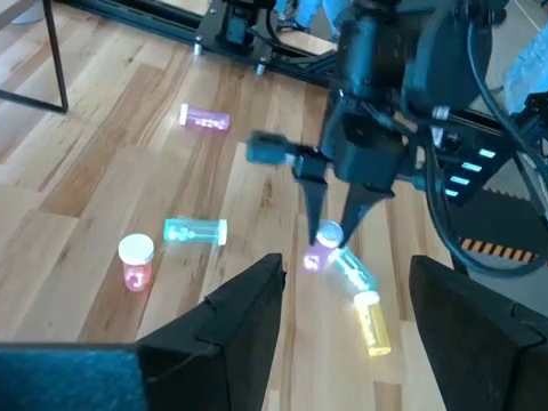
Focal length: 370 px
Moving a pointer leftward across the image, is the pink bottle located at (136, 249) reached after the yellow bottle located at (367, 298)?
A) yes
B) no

A

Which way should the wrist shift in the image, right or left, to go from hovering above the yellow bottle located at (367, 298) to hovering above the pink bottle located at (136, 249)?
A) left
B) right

A

